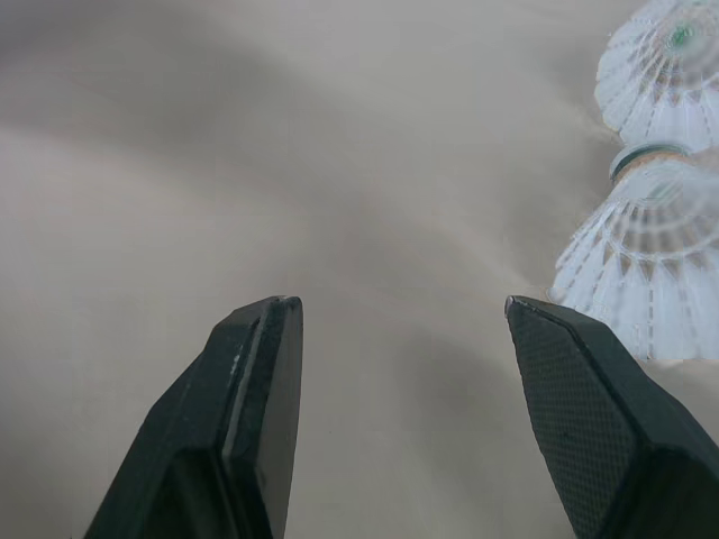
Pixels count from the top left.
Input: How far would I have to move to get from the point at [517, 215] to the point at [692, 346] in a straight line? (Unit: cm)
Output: About 7.0 centimeters
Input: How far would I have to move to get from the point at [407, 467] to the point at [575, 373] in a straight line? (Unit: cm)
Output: About 4.1 centimeters
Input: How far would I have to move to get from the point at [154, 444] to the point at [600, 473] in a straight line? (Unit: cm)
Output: About 6.3 centimeters
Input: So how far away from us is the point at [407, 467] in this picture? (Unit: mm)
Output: About 92 millimeters
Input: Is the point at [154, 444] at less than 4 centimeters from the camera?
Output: No
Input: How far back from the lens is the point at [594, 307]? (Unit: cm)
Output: About 14.4 centimeters
